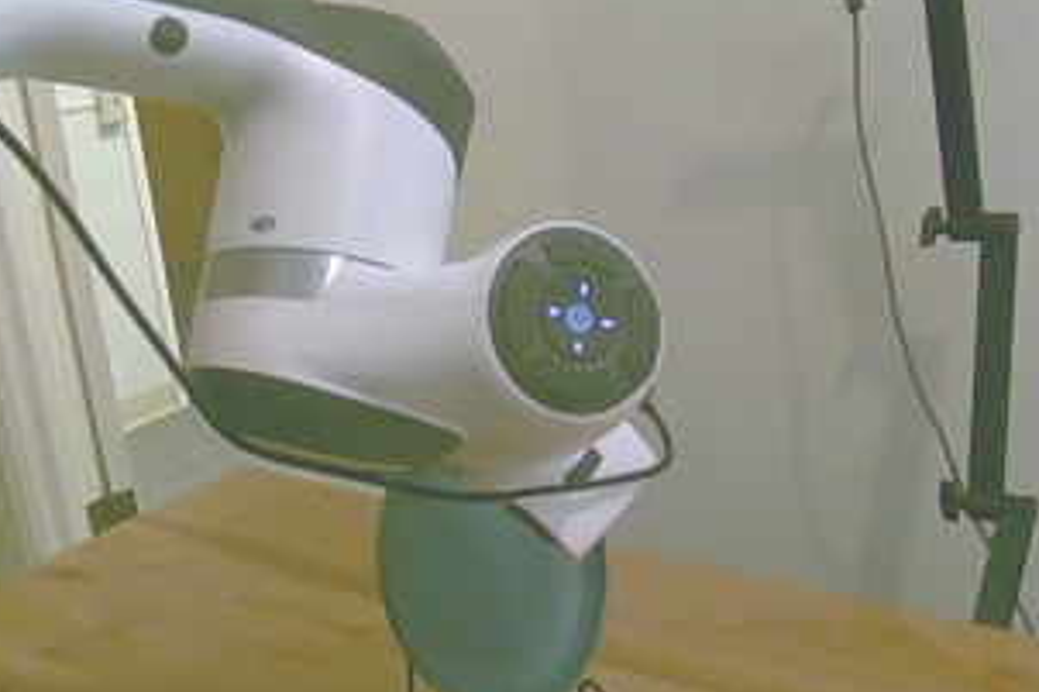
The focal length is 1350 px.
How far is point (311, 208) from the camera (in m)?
0.503
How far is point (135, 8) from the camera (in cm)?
48.1
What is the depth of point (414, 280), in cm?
48.7
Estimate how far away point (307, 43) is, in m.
0.513
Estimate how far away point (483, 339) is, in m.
0.470
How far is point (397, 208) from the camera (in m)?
0.513
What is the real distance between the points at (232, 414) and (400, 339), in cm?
7.3
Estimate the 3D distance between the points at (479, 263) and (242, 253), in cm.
9.2
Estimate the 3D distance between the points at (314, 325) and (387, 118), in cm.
8.6
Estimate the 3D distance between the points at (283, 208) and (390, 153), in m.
0.046
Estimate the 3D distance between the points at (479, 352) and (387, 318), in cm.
3.8
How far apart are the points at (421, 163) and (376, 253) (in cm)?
4.2
